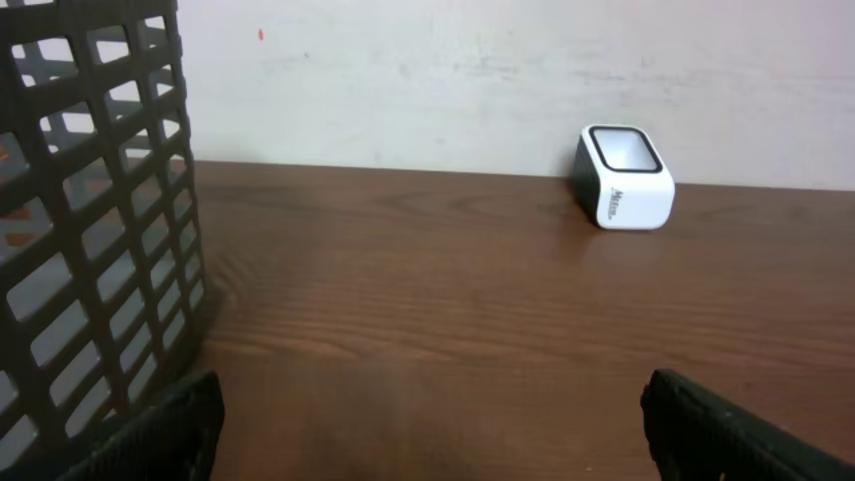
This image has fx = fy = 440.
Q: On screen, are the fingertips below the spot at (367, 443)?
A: no
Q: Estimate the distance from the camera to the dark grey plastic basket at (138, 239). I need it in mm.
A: 215 mm
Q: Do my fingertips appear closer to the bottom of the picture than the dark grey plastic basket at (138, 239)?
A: yes
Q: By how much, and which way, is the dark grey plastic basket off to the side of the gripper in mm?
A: left by 146 mm
